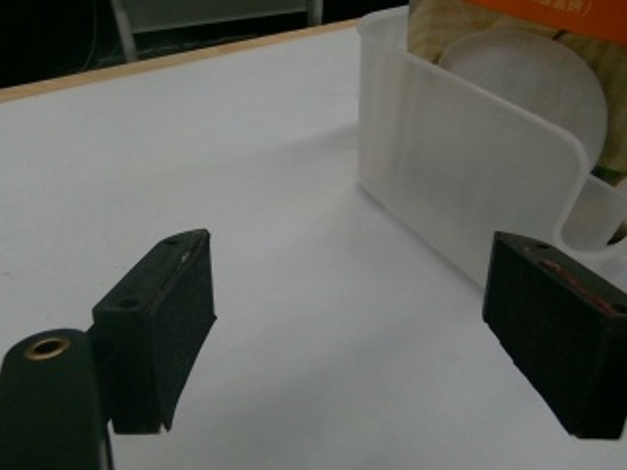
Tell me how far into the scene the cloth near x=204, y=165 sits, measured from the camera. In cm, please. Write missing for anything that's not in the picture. missing
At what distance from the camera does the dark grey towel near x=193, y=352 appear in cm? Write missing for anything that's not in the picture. missing
I'm wondering how far point x=198, y=423 is from point x=16, y=124. In cm, please. 26
Find any bin wall. Give the pixel, then the depth in cm. Write missing for anything that's not in the picture. x=451, y=167, 18 cm
